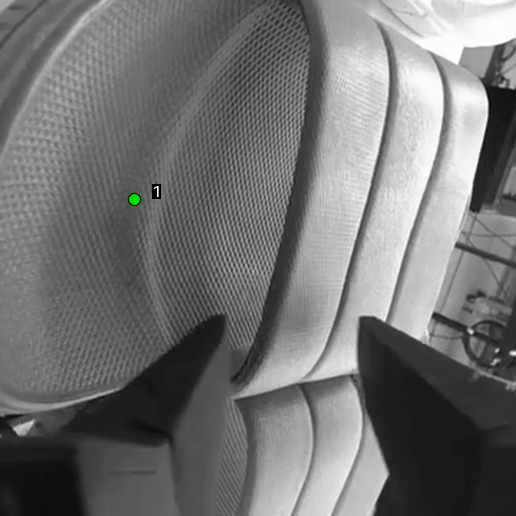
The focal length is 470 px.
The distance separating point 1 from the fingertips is 0.05 m.
